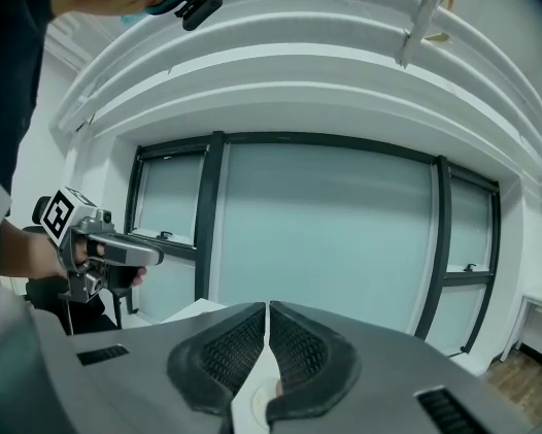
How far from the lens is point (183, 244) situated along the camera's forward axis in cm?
109.8

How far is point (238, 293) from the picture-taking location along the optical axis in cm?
107.3

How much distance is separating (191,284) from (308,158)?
131.4 cm

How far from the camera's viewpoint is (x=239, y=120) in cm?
95.3

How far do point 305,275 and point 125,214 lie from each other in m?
1.70

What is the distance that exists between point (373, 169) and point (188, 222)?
1.43 metres

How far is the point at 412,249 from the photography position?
86.8 cm

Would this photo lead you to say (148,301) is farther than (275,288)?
Yes

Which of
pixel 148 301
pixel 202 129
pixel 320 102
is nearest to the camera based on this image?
pixel 320 102

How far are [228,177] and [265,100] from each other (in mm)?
587

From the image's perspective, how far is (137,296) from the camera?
4.046 feet

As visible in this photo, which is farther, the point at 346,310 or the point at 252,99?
the point at 346,310

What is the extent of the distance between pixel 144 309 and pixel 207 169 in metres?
1.61

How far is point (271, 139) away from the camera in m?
1.05

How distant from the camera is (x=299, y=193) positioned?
1.03m

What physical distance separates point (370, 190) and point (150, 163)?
1.89 m

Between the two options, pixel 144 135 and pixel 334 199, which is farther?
pixel 144 135

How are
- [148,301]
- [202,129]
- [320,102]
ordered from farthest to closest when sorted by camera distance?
[148,301], [202,129], [320,102]

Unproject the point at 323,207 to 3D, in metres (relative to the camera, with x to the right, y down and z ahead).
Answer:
(0.342, -0.063, 0.997)

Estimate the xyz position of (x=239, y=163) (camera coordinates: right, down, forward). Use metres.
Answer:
(-0.230, -0.396, 1.109)

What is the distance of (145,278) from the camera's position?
1.22m

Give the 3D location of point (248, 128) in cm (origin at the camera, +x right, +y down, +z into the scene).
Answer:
(-16.0, -64.7, 105.1)

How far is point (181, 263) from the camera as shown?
3.726ft
